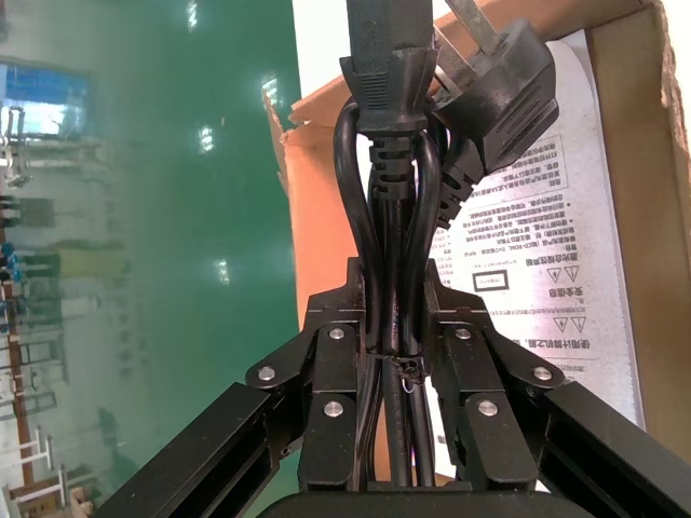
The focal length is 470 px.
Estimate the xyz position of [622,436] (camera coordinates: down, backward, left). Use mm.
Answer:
(33, -84, -52)

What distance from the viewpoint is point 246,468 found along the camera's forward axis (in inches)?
3.70

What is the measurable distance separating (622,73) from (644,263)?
75mm

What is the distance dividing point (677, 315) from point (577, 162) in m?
0.07

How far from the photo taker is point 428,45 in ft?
0.37

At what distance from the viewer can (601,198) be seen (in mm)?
188

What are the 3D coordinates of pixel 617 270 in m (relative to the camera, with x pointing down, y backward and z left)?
(0.005, -0.186, -0.111)

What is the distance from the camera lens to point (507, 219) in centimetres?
22.1

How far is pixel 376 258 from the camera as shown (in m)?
0.14

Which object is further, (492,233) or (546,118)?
(492,233)

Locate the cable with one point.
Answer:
(394, 183)

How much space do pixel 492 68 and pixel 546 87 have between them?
2.2cm

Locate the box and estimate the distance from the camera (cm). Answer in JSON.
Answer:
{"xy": [637, 130], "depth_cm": 17.6}

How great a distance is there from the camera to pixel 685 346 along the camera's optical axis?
0.17m

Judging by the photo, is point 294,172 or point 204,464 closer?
point 204,464

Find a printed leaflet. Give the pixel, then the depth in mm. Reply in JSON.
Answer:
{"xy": [557, 269], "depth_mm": 204}

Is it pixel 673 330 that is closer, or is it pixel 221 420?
pixel 221 420

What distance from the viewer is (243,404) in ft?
0.32

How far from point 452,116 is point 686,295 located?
115mm

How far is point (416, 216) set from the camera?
133 millimetres
